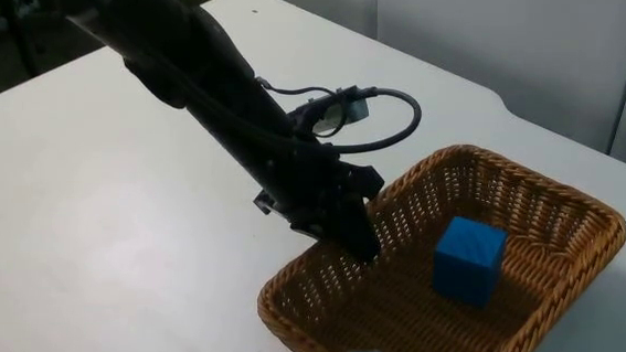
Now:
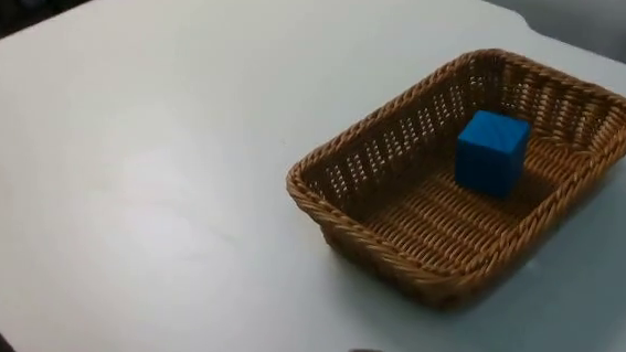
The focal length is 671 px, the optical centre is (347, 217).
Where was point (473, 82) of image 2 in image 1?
[447, 178]
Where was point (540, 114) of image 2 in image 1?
[515, 211]
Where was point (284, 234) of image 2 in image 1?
[255, 349]
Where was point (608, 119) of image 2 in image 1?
[585, 223]
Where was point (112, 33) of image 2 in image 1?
[79, 109]
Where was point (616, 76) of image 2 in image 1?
[594, 165]
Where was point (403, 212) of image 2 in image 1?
[380, 324]
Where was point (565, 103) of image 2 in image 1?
[541, 203]
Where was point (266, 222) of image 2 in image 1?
[237, 334]
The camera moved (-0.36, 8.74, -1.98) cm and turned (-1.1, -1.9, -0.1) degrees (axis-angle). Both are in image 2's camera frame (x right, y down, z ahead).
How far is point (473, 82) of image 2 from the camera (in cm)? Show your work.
Match in image 1: (447, 178)
Lens distortion: small
Corrected for the turn = (447, 178) rotated by (1.1, 1.9, 0.1) degrees = (470, 165)
Shift in y = 165 - 82 = 83 px
Pixels from centre = 165 - 217 = -52 px
Depth = (focal length · move down - pixels from centre · move ahead) / shift = (671 · 8.74 - (-52) · (-1.98)) / 83 = (5864.54 - 102.96) / 83 = 5761.58 / 83 = 69.4 cm
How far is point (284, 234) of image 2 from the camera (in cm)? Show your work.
Match in image 1: (255, 349)
Lens distortion: small
Corrected for the turn = (255, 349) rotated by (1.1, 1.9, 0.1) degrees = (278, 335)
Shift in y = 335 - 234 = 101 px
Pixels from centre = 335 - 217 = 118 px
Depth = (focal length · move down - pixels from centre · move ahead) / shift = (671 · 8.74 - 118 · (-1.98)) / 101 = (5864.54 - (-233.64)) / 101 = 6098.18 / 101 = 60.4 cm
